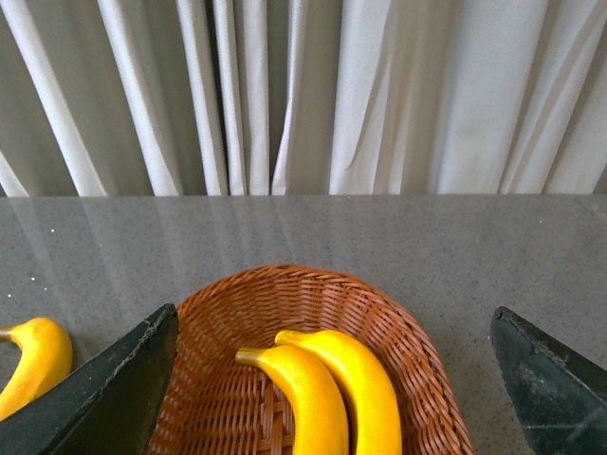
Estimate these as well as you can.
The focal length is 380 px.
In the plane perpendicular to the gripper's axis, the tool must move to align with the banana @ <45, 343> by two hundred forty-two millimetres left and one hundred eighty-seven millimetres down.
The banana @ <45, 343> is at a depth of three hundred thirty-eight millimetres.
To grasp the wicker basket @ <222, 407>, the jaws have to slide left.
For the fingers to point right at the wicker basket, the wrist-cam view says move down.
From where the picture was taken, the wicker basket is about three hundred six millimetres away.
